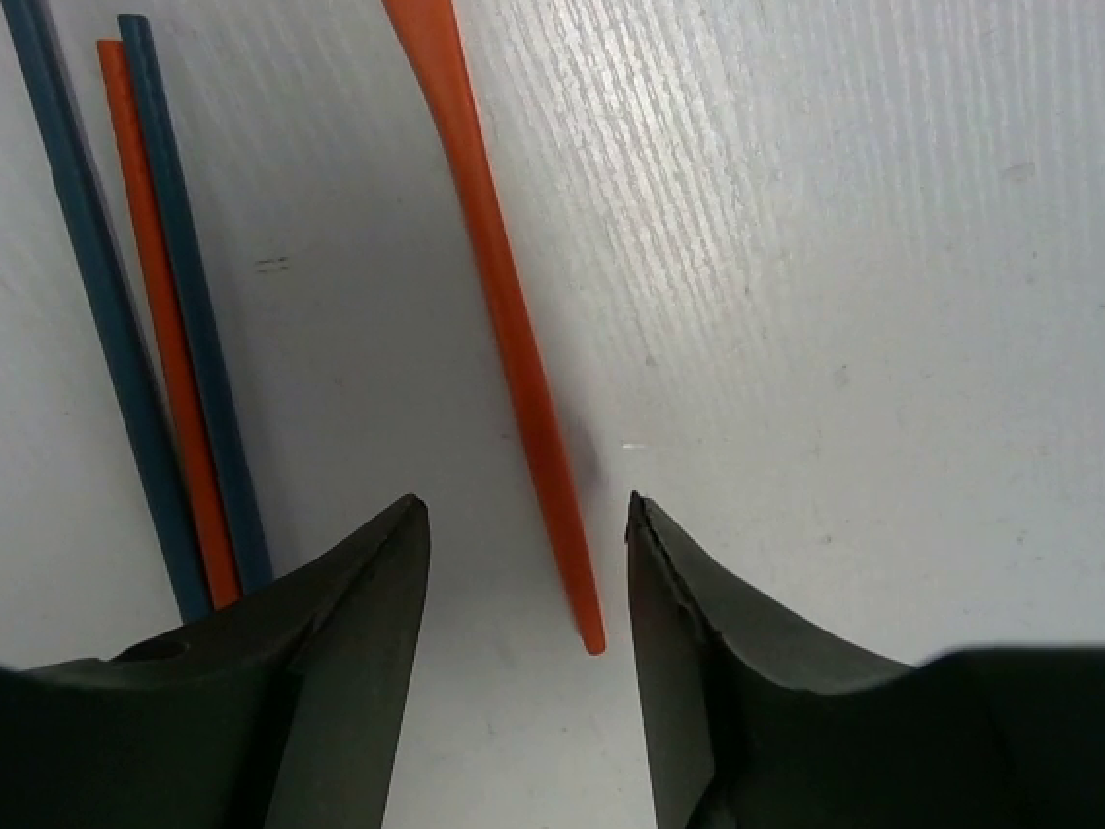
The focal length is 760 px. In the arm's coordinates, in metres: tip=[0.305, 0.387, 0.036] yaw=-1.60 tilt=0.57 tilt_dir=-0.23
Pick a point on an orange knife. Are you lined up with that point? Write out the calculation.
Orange knife: at (487, 279)
Going straight down, the gripper lands at: (519, 473)
Gap right in the image: about -0.006 m
Gap up in the image: about 0.043 m
Image right, in the arm's axes = (cos(yaw), sin(yaw)) = (cos(-1.60), sin(-1.60)) = (-0.029, -1.000)
Image up, in the arm's axes = (-sin(yaw), cos(yaw)) = (1.000, -0.029)
Move = gap right * image right + gap up * image up = -0.006 * (-0.029, -1.000) + 0.043 * (1.000, -0.029) = (0.043, 0.005) m
Target = tip + move = (0.305, 0.387) + (0.043, 0.005) = (0.348, 0.392) m
Distance to move = sqrt(0.043^2 + 0.005^2) = 0.043 m
Lined up (within 0.02 m)? 0.043 >= 0.02, so no
